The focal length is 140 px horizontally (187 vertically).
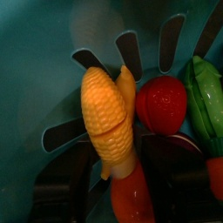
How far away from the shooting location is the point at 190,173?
7.2 centimetres

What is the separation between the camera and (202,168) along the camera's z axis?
0.073m

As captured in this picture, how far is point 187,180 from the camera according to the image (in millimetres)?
71

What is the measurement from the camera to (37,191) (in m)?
0.069

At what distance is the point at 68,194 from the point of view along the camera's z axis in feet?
0.225

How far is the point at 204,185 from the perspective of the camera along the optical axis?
0.235 feet

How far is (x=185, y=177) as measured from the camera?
71 mm
